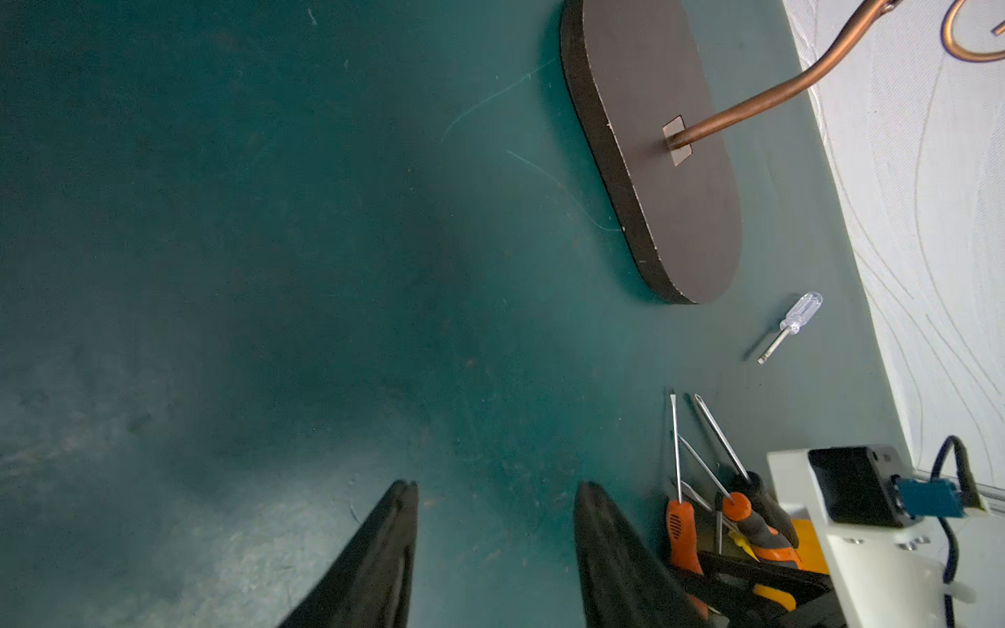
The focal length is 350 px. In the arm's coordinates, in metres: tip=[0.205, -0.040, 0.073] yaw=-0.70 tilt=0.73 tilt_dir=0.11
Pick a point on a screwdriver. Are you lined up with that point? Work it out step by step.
Screwdriver: at (682, 530)
Going straight down, the gripper lands at: (414, 435)
Gap right in the image ≈ 0.182 m
Gap up in the image ≈ -0.087 m
Image right, in the arm's axes = (cos(yaw), sin(yaw)) = (cos(-0.70), sin(-0.70)) = (0.765, -0.644)
Image up, in the arm's axes = (-sin(yaw), cos(yaw)) = (0.644, 0.765)
Move = gap right × image right + gap up × image up = 0.182 × (0.765, -0.644) + (-0.087) × (0.644, 0.765) = (0.083, -0.184) m
New position = tip + move = (0.205, -0.040) + (0.083, -0.184) = (0.288, -0.224) m
Length of the move = √(0.083² + (-0.184)²) = 0.202 m
Lined up (within 0.02 m)? 0.202 ≥ 0.02, so no
